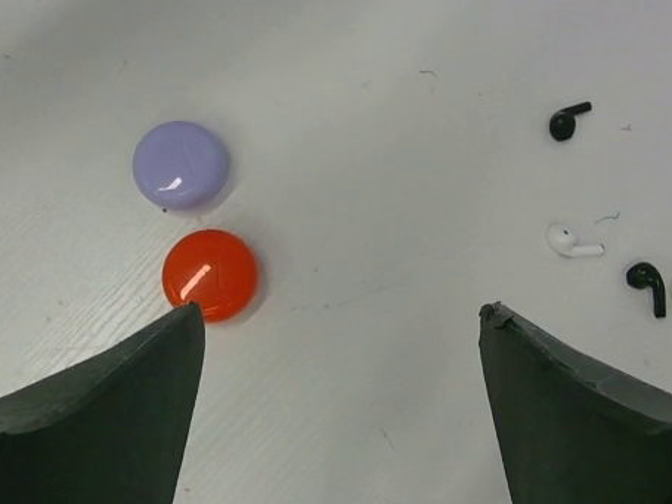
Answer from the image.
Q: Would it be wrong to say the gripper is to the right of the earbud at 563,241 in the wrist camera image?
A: yes
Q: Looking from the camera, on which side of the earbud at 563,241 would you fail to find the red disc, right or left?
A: right
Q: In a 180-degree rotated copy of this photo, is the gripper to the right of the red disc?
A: no
